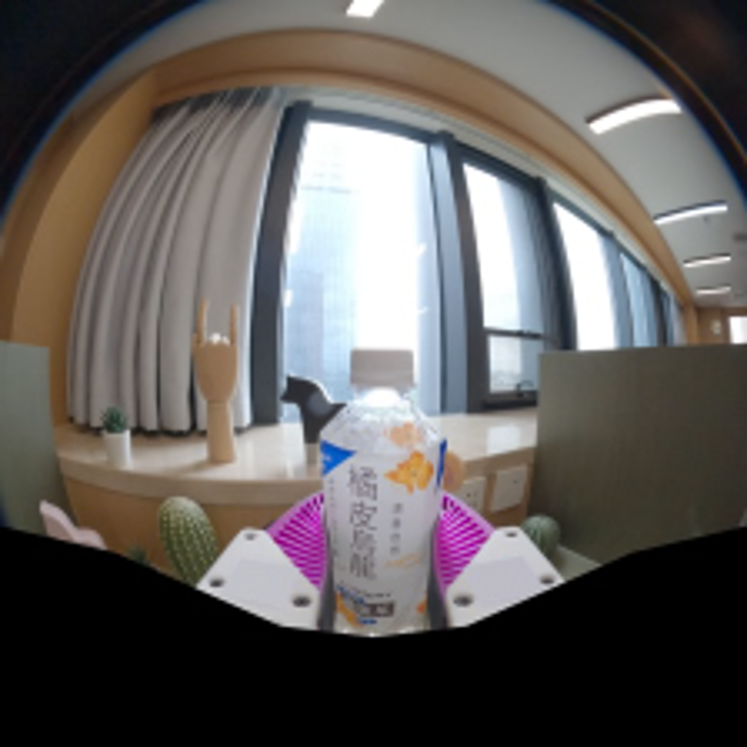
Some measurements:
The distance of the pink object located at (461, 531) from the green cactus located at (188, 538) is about 35.2 cm.
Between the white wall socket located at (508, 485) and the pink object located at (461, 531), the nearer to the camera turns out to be the pink object.
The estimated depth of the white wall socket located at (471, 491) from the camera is 47.0 cm.
